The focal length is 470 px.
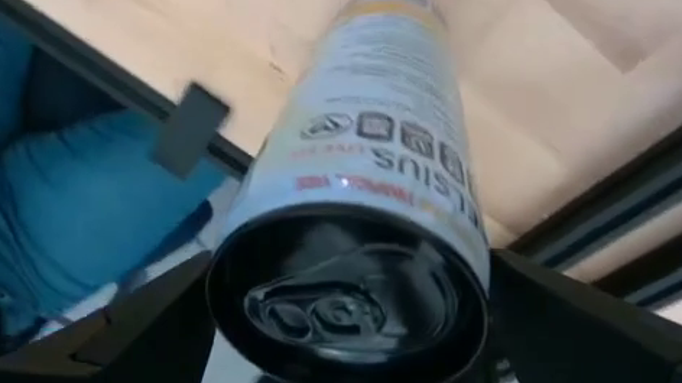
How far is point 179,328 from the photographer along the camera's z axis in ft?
0.262

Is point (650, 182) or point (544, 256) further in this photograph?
point (544, 256)

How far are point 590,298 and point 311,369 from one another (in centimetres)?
5.6

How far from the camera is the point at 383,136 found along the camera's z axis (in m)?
0.097

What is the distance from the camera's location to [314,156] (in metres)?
0.092

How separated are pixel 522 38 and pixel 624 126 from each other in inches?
2.54

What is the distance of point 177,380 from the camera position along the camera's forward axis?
80mm

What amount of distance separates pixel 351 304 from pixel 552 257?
0.606 feet

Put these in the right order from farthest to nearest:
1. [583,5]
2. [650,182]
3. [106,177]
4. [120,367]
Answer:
[106,177] → [650,182] → [583,5] → [120,367]

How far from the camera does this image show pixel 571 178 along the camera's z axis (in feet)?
0.776

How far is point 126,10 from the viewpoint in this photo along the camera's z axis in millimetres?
215

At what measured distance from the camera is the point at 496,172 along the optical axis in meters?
0.240

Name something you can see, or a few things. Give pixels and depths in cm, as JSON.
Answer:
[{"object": "white can", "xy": [360, 198], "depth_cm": 8.2}]

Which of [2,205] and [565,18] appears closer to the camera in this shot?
[565,18]

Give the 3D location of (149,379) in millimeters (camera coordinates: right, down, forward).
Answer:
(-29, 28, 69)

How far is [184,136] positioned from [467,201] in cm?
18.4

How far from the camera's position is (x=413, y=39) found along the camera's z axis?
149 millimetres

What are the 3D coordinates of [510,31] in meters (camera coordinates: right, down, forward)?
(0.071, -0.067, 0.199)
